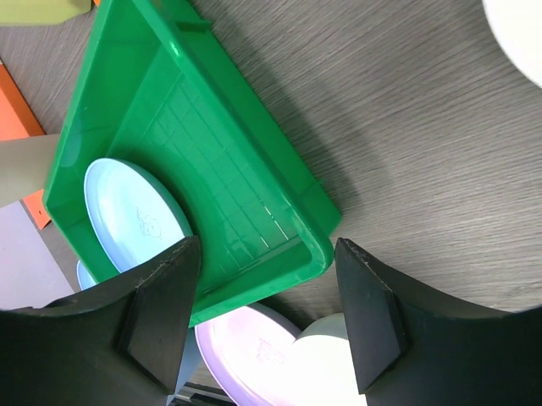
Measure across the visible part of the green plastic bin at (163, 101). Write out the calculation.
Physical size ≈ 24.0 cm
Edges: (86, 55), (253, 301)
Size in the image = √((253 − 86)² + (301 − 55)²) = 297 px
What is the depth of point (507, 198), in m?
0.194
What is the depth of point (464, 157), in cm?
19.9
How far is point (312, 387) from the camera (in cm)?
26.1
